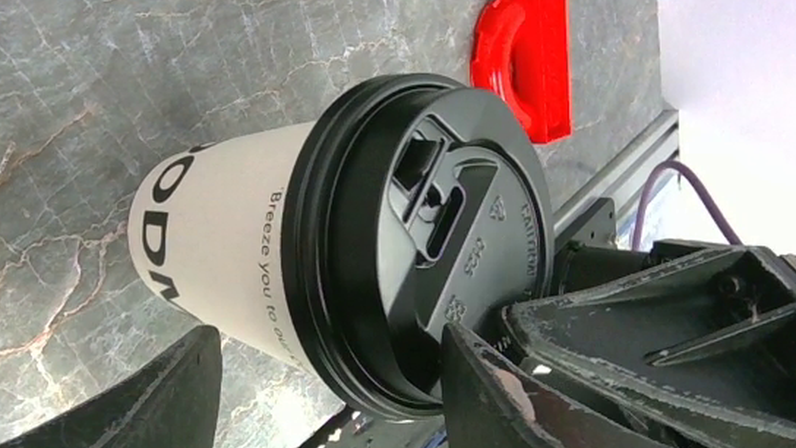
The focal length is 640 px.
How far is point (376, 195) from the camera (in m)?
0.137
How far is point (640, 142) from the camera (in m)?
0.598
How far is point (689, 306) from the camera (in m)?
0.185
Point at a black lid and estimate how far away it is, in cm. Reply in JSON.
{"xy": [419, 240], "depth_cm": 15.1}
